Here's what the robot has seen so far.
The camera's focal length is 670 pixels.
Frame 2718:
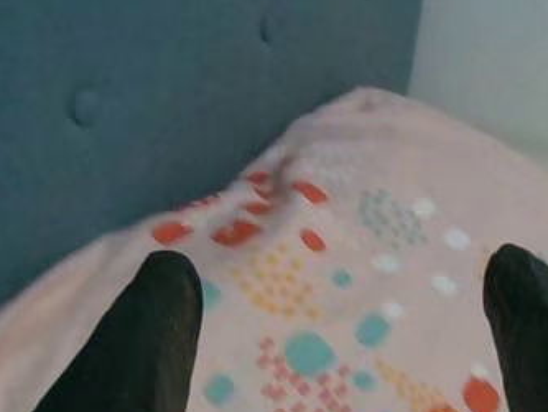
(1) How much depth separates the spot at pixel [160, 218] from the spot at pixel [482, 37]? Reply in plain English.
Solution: The spot at pixel [482, 37] is 44.7 centimetres farther back.
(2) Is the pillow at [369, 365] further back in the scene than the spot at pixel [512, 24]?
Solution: No
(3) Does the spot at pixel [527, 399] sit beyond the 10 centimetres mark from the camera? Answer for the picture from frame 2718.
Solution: No
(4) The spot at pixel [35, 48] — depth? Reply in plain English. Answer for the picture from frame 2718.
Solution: Depth: 34.6 centimetres.
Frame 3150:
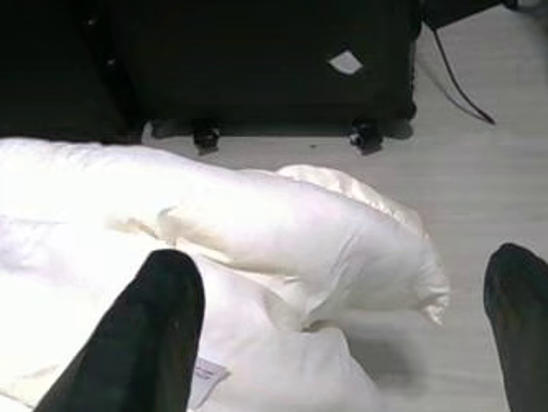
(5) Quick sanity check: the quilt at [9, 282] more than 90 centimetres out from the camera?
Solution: No
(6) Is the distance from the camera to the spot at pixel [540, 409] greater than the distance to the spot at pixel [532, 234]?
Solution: No
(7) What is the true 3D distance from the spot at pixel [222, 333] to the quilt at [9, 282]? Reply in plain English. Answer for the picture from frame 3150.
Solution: That's roughly 11.6 centimetres.
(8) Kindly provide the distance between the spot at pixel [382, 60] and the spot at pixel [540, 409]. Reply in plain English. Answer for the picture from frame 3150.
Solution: The distance is about 90.4 centimetres.
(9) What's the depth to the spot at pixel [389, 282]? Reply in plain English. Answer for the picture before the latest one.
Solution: The depth is 42.8 centimetres.
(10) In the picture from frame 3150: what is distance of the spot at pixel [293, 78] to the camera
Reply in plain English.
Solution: Looks like 99.9 centimetres.
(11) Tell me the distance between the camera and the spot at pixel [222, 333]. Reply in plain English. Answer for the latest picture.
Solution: 37.5 centimetres from the camera.
